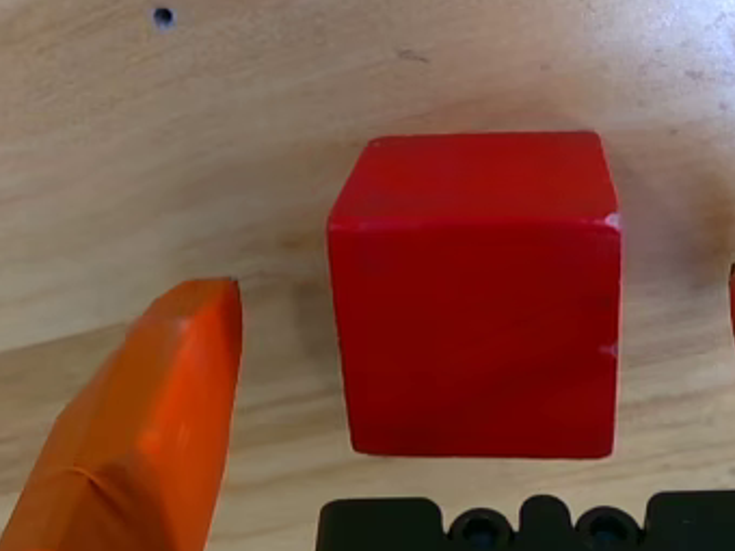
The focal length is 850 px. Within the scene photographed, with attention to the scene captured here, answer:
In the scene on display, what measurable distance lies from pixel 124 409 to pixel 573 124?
0.086 m

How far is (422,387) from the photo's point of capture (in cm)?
12.4

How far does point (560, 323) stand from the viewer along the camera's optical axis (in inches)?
4.56

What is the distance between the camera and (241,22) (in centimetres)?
14.6

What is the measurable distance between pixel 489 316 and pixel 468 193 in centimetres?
1.8

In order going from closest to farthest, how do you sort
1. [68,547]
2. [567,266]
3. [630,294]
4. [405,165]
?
[68,547]
[567,266]
[405,165]
[630,294]

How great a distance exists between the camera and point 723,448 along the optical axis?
0.170 metres

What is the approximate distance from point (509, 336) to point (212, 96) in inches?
2.81

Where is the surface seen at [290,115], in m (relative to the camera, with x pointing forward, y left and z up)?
(0.152, 0.013, 0.029)

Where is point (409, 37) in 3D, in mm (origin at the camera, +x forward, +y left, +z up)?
(142, -7, 40)

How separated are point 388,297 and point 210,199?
57 mm

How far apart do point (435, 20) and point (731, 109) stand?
5.2 centimetres

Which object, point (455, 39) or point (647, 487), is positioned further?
point (647, 487)

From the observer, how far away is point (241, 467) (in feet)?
0.630

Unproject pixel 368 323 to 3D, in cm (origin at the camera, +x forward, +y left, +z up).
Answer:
(12.1, 0.0, -0.7)

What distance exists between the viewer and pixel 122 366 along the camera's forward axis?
0.382ft

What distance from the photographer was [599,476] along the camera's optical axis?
178 millimetres

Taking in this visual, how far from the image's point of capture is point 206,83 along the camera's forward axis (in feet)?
0.500

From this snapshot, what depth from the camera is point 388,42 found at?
0.471 ft

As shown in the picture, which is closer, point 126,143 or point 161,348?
point 161,348

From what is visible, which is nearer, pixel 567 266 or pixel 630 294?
pixel 567 266

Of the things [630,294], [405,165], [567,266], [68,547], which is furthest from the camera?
[630,294]
